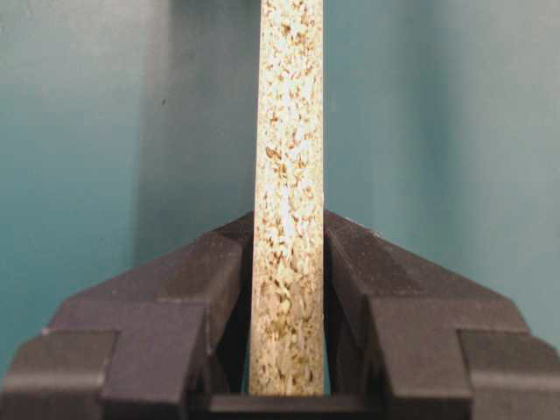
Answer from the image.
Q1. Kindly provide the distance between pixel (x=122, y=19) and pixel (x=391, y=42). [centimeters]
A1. 9.5 centimetres

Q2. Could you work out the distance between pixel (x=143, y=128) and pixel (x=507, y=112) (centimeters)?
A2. 12.3 centimetres

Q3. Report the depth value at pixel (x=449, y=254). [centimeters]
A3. 17.8 centimetres

